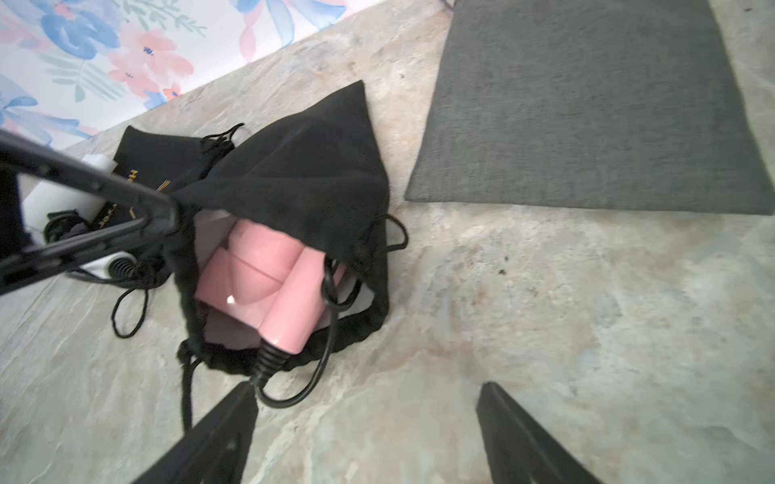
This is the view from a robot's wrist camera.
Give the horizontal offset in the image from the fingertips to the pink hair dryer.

73 mm to the left, more or less.

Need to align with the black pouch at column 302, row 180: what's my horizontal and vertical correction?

Adjust 52 mm to the left and 36 mm up.

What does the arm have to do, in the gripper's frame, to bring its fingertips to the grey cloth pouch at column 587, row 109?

Should be 176 mm to the right, 79 mm up and 183 mm forward.

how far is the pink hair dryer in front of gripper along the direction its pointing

95 mm.

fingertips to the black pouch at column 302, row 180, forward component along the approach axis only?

It's 138 mm.

